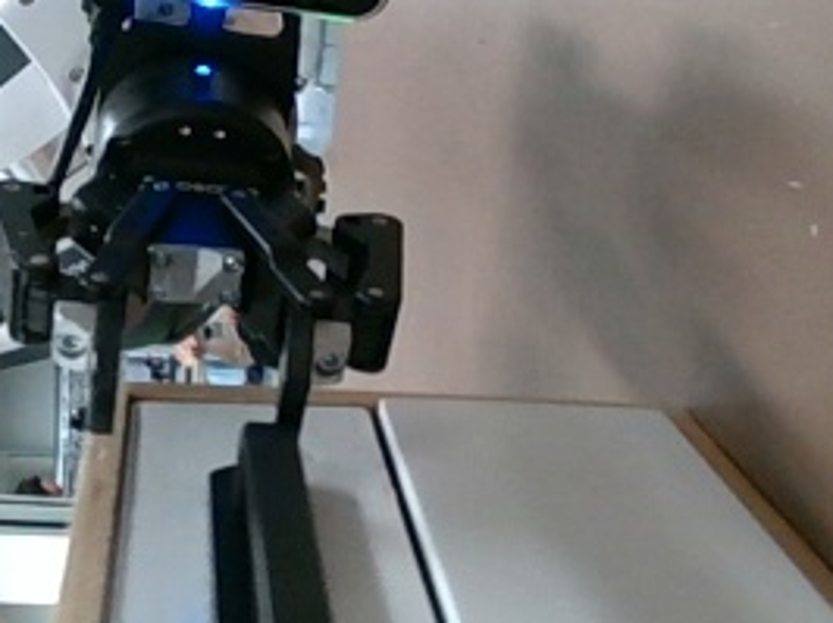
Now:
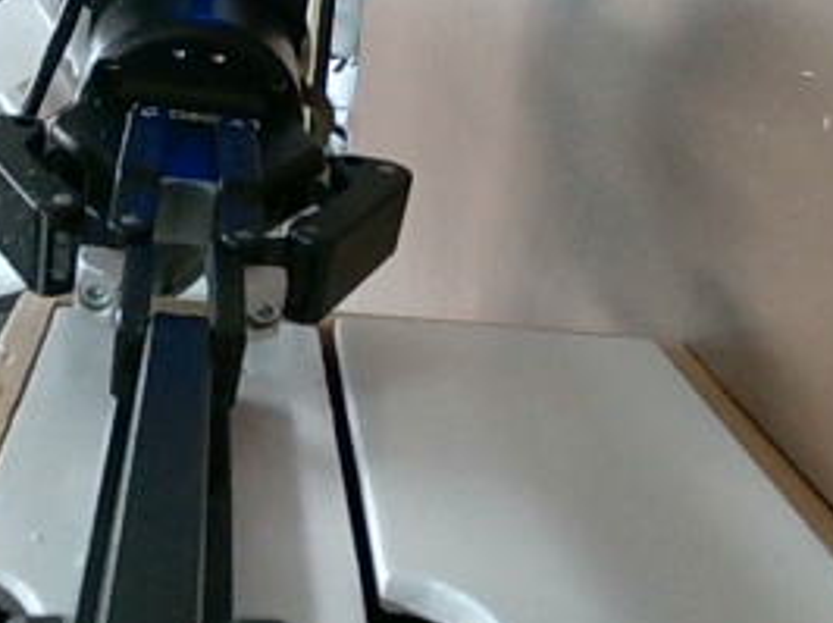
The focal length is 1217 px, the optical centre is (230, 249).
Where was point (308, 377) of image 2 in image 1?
[367, 461]
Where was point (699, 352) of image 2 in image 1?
[704, 420]
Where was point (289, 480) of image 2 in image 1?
[366, 560]
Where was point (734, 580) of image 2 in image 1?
out of view
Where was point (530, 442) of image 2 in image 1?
[569, 515]
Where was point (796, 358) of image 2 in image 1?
[792, 430]
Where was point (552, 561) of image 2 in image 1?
out of view
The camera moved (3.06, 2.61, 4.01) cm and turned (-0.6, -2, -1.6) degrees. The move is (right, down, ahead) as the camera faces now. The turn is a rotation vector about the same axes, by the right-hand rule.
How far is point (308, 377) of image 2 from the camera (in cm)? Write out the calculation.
In image 1: (367, 461)
Lens distortion: small
Without the rotation = (367, 461) rotated by (0.6, 2, 1.6) degrees = (404, 453)
Parallax in x = 404 - 308 = 96 px
Pixels from centre = 404 - 230 = 174 px
Depth = (focal length × move right - pixels from centre × move ahead) / parallax = (1217 × 3.06 - 174 × 4.01) / 96 = (3724.02 - 697.74) / 96 = 3026.28 / 96 = 31.5 cm
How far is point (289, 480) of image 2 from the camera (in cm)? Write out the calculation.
In image 1: (366, 560)
Lens distortion: small
Without the rotation = (366, 560) rotated by (0.6, 2, 1.6) degrees = (400, 552)
Parallax in x = 400 - 289 = 111 px
Pixels from centre = 400 - 230 = 170 px
Depth = (focal length × move right - pixels from centre × move ahead) / parallax = (1217 × 3.06 - 170 × 4.01) / 111 = (3724.02 - 681.7) / 111 = 3042.32 / 111 = 27.4 cm
